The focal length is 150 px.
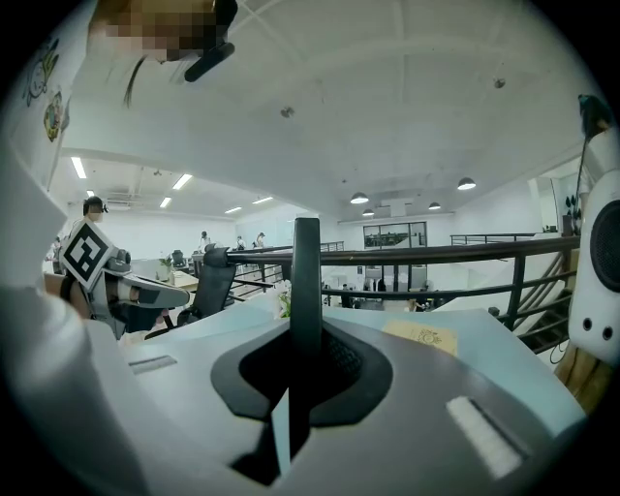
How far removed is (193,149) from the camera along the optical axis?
141.7 centimetres

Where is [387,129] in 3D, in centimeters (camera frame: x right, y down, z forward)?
(160.0, -233.6, 230.5)

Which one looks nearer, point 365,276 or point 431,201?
point 431,201

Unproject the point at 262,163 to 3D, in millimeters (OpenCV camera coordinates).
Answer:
(-850, -1459, 2375)

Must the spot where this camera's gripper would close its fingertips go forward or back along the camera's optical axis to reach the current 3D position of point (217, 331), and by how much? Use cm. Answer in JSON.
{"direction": "forward", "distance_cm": 35.4}

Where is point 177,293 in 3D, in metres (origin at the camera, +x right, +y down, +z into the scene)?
(-0.190, 0.071, 0.163)

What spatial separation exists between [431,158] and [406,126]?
62.35 inches

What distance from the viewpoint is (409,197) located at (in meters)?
4.85

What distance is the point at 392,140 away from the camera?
2.61 metres

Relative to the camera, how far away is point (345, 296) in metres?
0.80

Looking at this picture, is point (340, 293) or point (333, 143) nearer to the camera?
point (340, 293)

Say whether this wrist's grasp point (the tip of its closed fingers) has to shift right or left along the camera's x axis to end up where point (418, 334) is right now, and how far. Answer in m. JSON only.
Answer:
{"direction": "right", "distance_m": 0.316}

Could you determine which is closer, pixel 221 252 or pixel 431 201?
pixel 221 252

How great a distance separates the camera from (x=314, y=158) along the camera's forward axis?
325.0cm

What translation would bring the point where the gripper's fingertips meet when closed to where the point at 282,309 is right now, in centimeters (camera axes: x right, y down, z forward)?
(-8.5, 17.0, 36.3)

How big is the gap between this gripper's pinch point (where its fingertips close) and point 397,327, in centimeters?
44.0

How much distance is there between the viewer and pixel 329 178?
164.96 inches

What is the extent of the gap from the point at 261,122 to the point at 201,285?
8.520 feet

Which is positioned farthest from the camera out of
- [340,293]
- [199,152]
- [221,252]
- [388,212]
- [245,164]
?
[388,212]

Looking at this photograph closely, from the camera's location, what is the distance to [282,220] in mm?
5389

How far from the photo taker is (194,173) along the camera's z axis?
157.8 cm

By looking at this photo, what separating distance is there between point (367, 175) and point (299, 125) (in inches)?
104.63

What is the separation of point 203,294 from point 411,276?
6.84 meters

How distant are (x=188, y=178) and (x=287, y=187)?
7.687ft

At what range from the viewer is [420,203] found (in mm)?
4826

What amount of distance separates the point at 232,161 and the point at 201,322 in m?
2.28

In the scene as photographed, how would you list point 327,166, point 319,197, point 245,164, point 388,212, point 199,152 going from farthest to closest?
point 388,212 → point 319,197 → point 327,166 → point 245,164 → point 199,152
